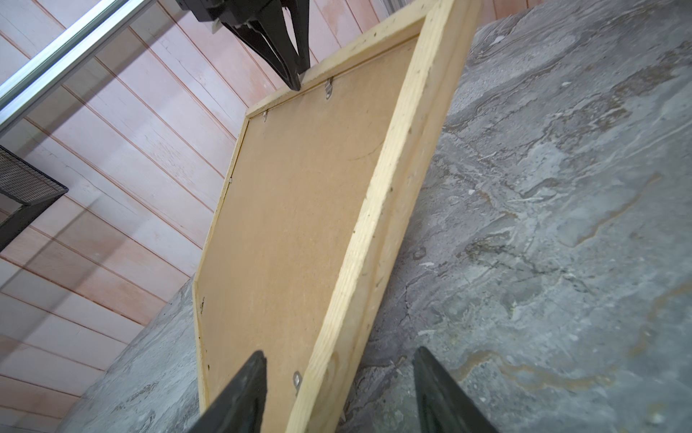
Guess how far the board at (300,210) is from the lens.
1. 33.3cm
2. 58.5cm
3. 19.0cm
3.

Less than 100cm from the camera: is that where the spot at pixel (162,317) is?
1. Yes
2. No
1.

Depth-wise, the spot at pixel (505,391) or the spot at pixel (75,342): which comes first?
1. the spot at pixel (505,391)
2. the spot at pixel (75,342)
1.

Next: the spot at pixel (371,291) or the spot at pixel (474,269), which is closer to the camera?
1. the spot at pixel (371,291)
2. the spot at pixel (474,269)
1.

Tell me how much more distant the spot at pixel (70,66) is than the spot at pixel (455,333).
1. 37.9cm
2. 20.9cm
2.

